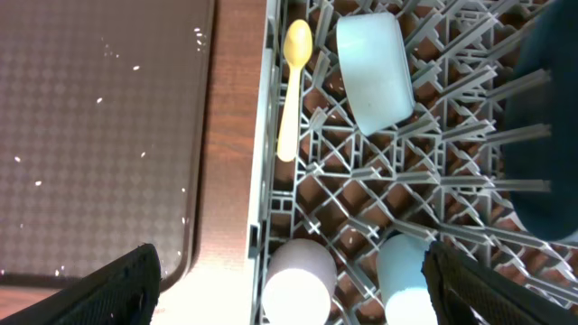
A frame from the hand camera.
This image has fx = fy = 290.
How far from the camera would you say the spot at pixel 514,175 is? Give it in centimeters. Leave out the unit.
31.5
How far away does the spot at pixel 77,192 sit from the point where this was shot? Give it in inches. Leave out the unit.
13.8
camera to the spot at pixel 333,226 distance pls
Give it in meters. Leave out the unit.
0.347
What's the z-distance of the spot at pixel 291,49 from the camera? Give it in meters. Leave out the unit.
0.333
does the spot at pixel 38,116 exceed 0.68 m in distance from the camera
No.
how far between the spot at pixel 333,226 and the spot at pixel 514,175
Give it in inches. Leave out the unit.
8.0
